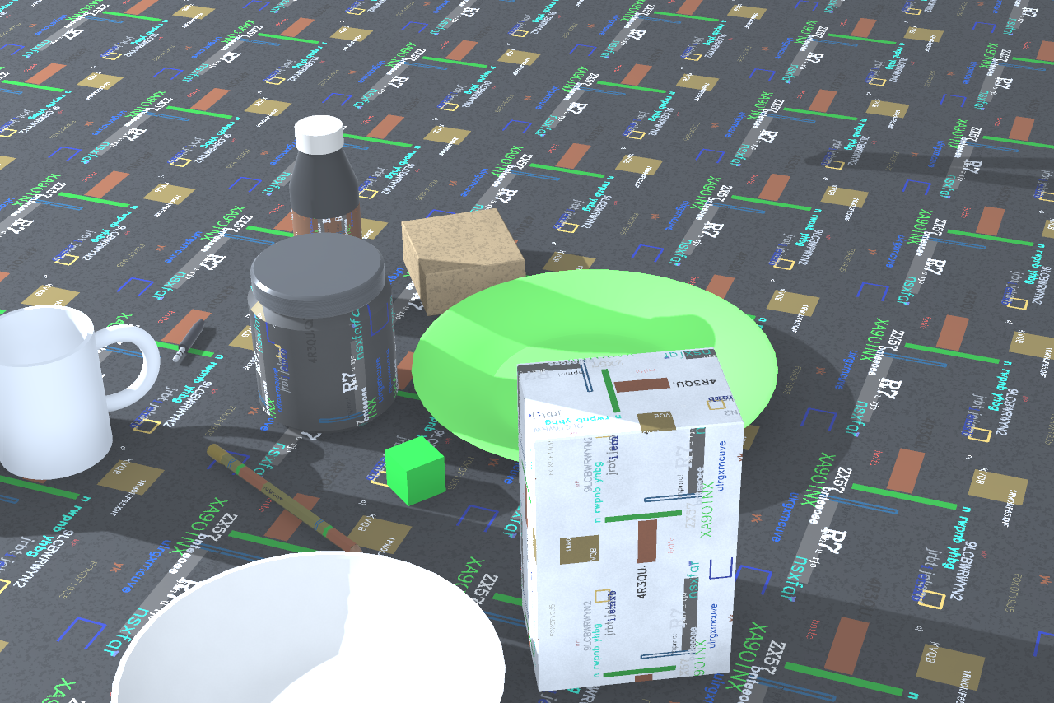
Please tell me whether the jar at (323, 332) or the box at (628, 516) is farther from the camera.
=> It would be the jar.
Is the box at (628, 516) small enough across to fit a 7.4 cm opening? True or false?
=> False
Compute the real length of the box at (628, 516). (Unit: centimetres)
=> Roughly 16.6 cm at its longest.
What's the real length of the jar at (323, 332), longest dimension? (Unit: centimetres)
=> It measures roughly 12.1 cm.
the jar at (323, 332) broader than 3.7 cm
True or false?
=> True
